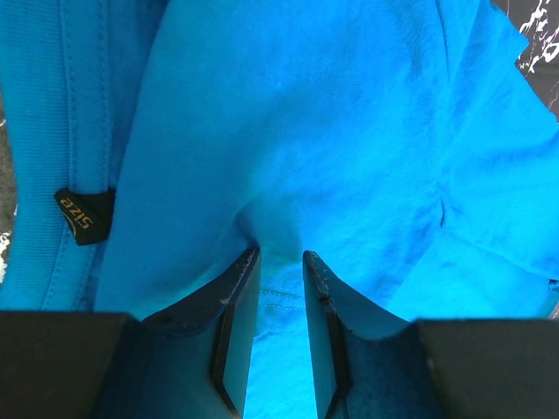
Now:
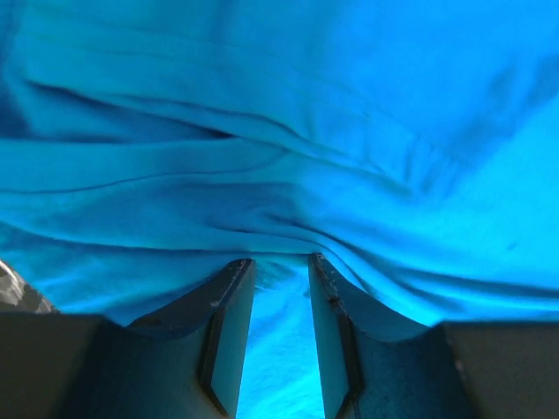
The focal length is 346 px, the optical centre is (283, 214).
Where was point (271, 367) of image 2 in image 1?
out of view
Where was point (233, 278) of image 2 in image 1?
on the gripper
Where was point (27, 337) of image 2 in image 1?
on the gripper
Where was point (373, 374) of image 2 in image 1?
on the gripper
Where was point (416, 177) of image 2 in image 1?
hidden
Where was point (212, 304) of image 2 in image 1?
on the gripper
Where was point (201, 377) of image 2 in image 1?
on the gripper
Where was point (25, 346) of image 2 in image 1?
on the gripper
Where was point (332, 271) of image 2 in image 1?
on the gripper
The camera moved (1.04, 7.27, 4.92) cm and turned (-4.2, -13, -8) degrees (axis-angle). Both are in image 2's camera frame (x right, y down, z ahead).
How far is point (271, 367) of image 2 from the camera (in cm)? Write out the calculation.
In image 1: out of view, so can't triangulate
Depth by eye ≈ 18.3 cm
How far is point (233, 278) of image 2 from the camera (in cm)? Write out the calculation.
In image 1: it moves with the camera, so can't triangulate
Depth by eye ≈ 11.1 cm
